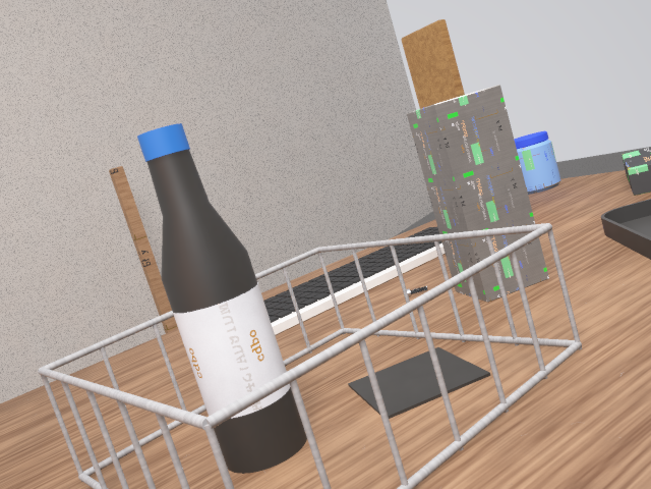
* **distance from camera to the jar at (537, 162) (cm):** 113
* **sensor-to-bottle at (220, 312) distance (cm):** 41
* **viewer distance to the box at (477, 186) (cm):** 61
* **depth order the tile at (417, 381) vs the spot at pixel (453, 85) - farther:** spot at pixel (453, 85)
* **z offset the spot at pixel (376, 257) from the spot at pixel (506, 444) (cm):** 56
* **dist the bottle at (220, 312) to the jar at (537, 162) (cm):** 87
